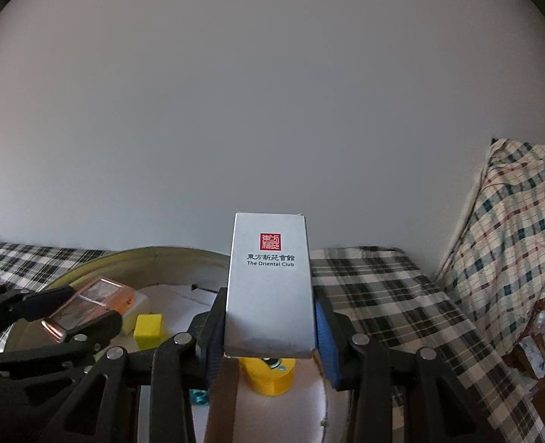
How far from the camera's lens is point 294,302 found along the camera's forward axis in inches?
4.03

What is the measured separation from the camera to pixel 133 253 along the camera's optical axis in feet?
0.72

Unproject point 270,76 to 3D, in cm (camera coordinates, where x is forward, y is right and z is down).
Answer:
(27.2, -0.1, -19.6)

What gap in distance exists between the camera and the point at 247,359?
0.15 metres

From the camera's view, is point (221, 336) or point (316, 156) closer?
point (221, 336)

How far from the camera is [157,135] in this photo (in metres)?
0.28

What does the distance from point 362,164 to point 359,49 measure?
18.5 centimetres

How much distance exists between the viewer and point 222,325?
0.09m

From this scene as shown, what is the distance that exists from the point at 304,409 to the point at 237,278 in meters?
0.12

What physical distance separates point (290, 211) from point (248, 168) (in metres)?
0.09

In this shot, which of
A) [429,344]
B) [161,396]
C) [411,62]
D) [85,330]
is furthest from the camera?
[411,62]

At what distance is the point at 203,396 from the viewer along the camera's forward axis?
12.7 centimetres

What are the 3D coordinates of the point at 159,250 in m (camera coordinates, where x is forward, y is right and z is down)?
(0.234, -0.124, 0.030)

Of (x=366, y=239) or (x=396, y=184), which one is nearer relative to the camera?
(x=396, y=184)

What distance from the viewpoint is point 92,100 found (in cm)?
23.9

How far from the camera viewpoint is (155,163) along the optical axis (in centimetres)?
29.5

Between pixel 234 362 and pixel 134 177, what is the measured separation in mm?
286

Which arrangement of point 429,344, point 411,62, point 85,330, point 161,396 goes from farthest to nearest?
point 411,62, point 429,344, point 85,330, point 161,396

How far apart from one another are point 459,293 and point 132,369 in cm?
57.3

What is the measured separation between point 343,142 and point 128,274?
0.33 m

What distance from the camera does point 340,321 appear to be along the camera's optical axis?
0.281 ft

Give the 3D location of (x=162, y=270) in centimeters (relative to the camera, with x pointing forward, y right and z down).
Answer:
(24.1, -12.6, 5.5)

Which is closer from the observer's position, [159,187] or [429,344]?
[429,344]
